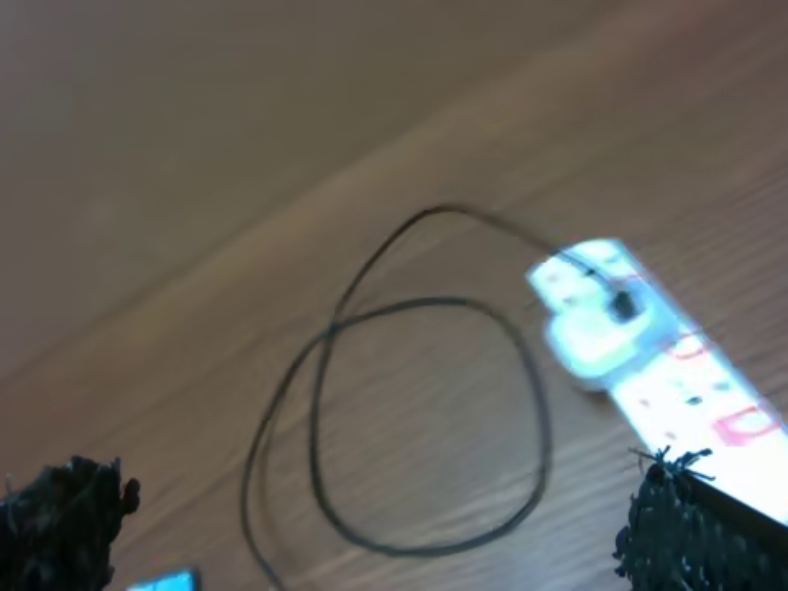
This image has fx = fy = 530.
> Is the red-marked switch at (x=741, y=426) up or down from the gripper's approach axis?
down
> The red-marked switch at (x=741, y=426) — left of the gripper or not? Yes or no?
no
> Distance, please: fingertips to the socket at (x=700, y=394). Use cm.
approx. 28 centimetres
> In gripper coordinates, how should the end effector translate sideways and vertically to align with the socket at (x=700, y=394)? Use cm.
right: 18 centimetres; down: 11 centimetres
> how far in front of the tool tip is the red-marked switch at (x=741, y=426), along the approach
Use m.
approx. 0.16 metres
